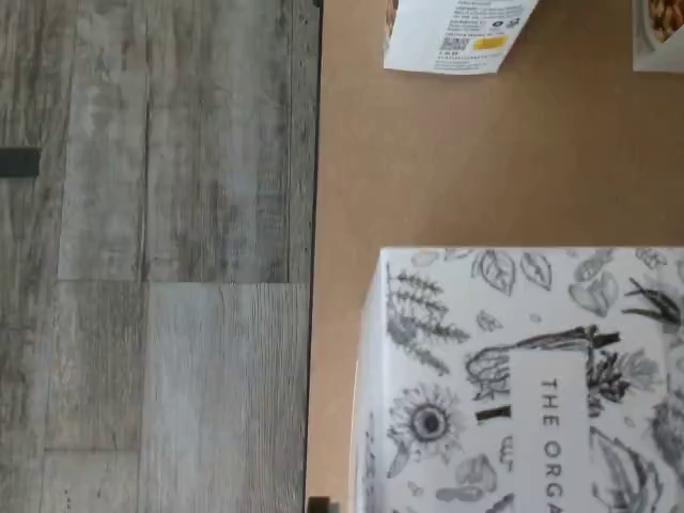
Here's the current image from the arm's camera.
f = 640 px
How far is the surface at column 483, row 259 from where the picture was taken? Roughly is fine. Don't use digits.

thirteen centimetres

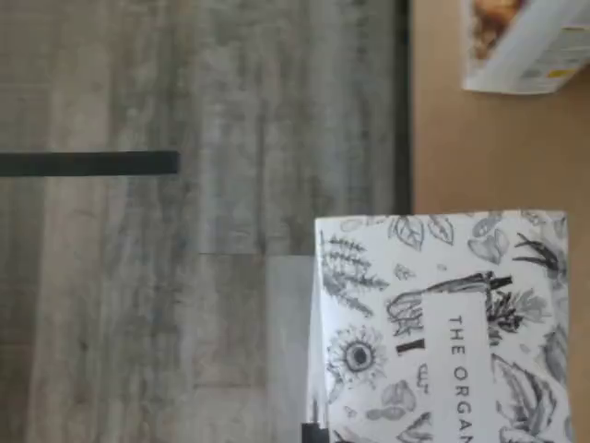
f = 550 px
How far is the surface at column 359, row 36 from where the picture was taken? Roughly is fine. Don't use digits.

forty-five centimetres

